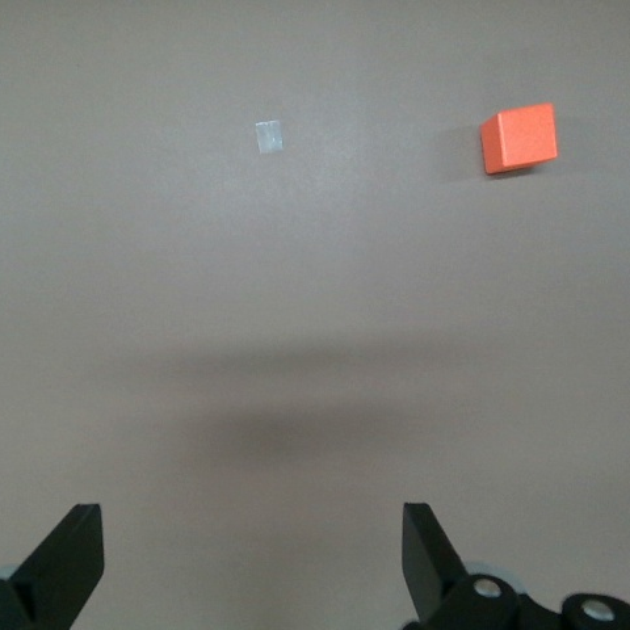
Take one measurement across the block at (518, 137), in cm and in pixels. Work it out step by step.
Physical span: about 5.1 cm
Edges: (513, 110), (524, 166)
Span in the image = sqrt((524 - 513)^2 + (166 - 110)^2) = 57 px
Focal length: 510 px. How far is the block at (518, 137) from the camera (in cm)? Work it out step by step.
Depth = focal length * physical span / span in the image = 510 * 5.1 / 57 = 45.6 cm
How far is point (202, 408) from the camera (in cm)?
55.1
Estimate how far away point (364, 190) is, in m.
0.511
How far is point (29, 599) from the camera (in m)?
0.111
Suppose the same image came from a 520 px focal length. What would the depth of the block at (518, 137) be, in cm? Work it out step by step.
Depth = focal length * physical span / span in the image = 520 * 5.1 / 57 = 46.5 cm
